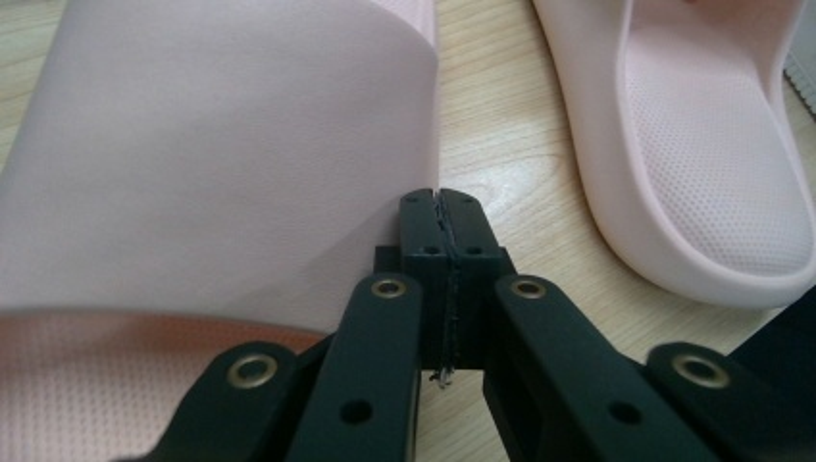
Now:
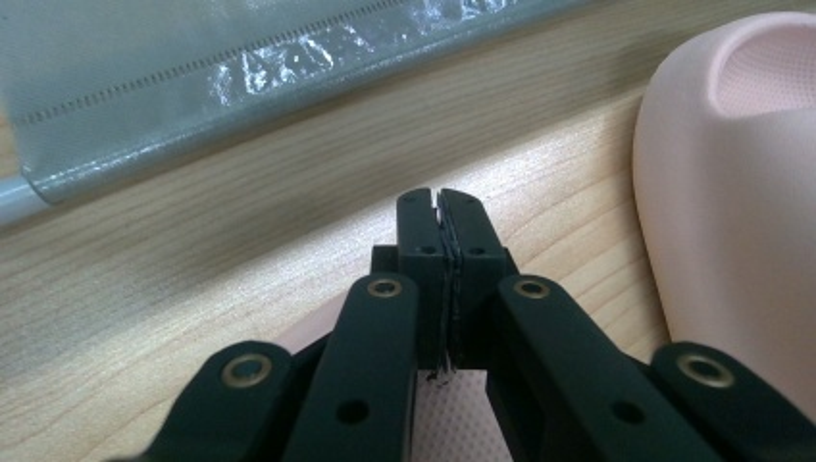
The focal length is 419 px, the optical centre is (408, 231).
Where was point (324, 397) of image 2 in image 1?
on the gripper
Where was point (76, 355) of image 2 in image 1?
out of view
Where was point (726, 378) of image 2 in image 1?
on the gripper
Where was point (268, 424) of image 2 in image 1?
on the gripper
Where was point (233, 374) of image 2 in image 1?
on the gripper
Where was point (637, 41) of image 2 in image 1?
out of view
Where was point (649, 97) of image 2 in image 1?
out of view
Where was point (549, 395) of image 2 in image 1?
on the gripper
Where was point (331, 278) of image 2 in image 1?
out of view
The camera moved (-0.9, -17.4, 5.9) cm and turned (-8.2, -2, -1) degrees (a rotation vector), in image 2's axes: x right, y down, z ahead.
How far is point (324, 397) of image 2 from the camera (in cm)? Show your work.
In image 1: it moves with the camera, so can't triangulate
Estimated depth ≈ 5.4 cm
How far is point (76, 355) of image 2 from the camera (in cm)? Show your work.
In image 1: out of view, so can't triangulate
Estimated depth ≈ 11.3 cm
